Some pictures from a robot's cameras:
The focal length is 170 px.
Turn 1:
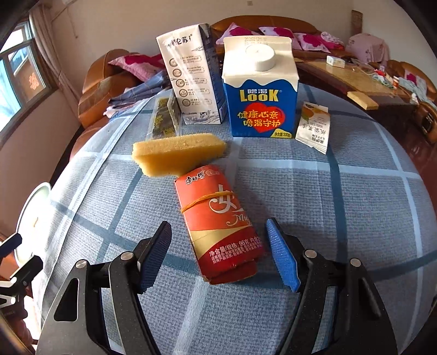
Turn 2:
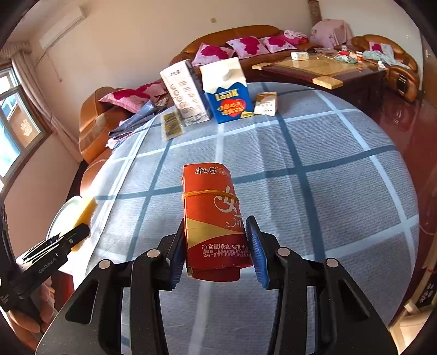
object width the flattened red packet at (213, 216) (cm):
3.8
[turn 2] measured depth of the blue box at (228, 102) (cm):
27.5
